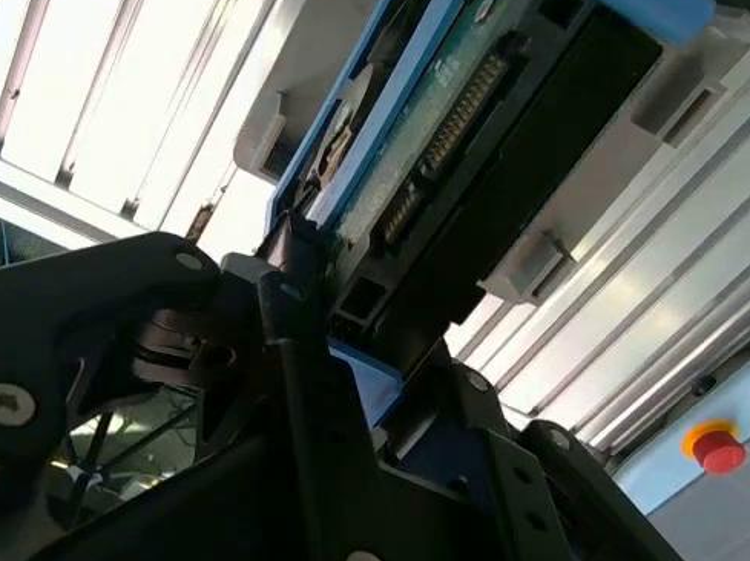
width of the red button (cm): 3
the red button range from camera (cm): 40
